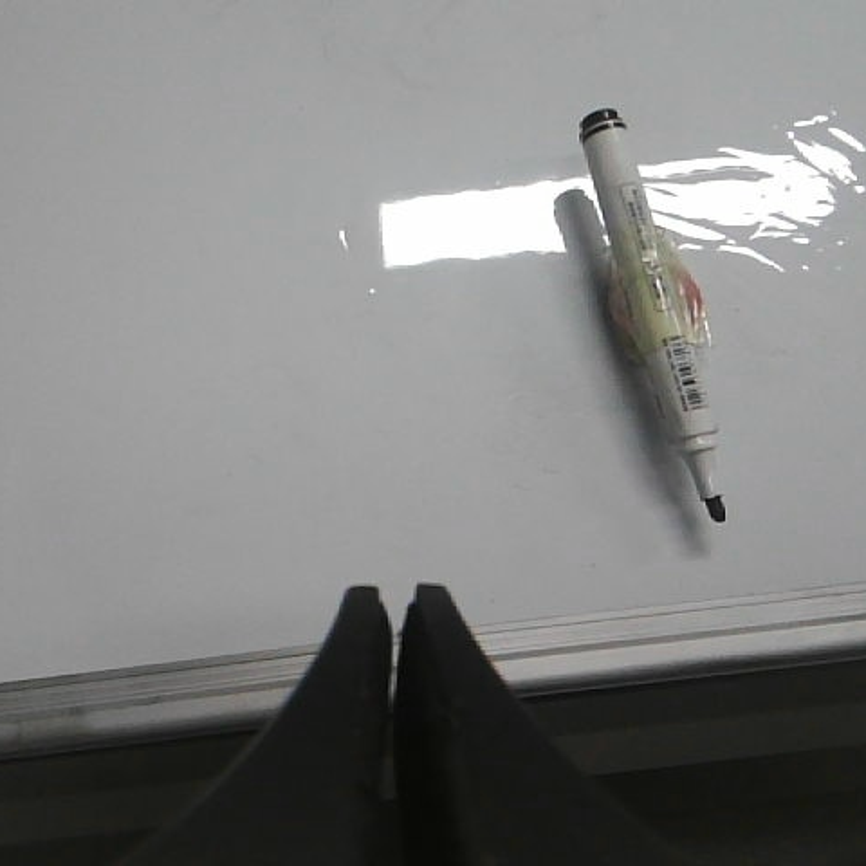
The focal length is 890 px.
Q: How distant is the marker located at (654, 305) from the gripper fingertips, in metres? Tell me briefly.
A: 0.198 m, roughly.
